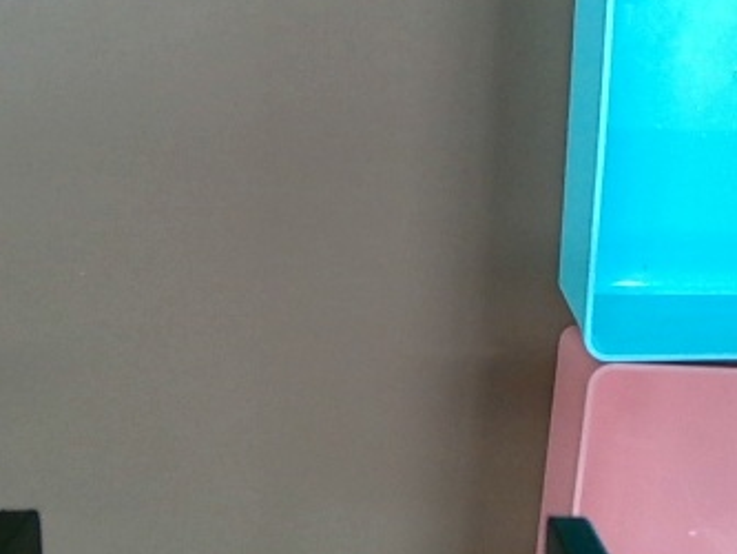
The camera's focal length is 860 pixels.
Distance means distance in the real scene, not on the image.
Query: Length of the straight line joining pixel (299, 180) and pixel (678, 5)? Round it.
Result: about 27 centimeters
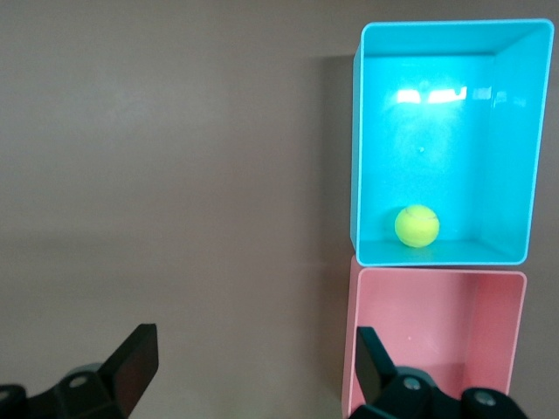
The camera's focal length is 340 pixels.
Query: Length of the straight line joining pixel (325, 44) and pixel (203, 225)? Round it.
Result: about 35 centimeters
